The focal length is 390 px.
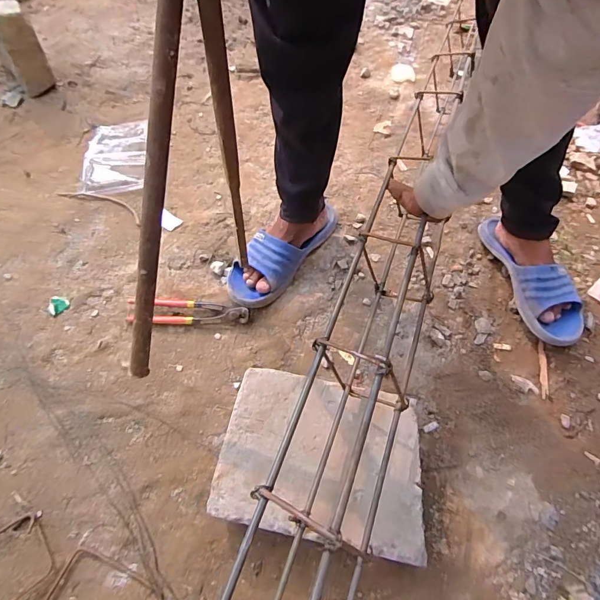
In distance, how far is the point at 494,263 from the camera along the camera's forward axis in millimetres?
750

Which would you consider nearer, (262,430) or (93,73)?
(262,430)

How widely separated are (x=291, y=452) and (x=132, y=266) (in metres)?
0.489

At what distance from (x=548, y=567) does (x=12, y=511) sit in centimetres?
74.9

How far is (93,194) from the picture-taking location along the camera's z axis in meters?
0.889

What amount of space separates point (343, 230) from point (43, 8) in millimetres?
1330

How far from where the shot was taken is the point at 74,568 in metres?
0.566

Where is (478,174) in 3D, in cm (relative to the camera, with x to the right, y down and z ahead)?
(21.2, -14.9, 44.2)

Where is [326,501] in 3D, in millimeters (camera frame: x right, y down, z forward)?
(35, 252, 504)

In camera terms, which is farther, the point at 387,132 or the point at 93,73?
the point at 93,73

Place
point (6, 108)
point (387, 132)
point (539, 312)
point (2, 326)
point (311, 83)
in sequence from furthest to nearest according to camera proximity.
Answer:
point (6, 108) → point (387, 132) → point (2, 326) → point (539, 312) → point (311, 83)

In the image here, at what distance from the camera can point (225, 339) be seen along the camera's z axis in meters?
0.706

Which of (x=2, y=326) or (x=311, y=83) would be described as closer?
(x=311, y=83)

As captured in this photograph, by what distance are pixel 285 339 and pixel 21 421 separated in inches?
17.26

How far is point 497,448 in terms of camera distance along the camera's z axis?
0.597 m

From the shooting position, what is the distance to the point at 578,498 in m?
0.557

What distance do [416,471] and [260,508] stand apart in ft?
0.825

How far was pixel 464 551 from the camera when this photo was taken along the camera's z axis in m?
0.533

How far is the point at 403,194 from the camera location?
55.3cm

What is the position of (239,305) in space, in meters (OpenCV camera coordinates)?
(-0.106, 0.008, 0.708)

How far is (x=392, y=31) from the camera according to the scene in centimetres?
117.2

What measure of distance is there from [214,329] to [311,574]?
1.306 feet

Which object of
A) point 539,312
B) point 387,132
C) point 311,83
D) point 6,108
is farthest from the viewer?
point 6,108
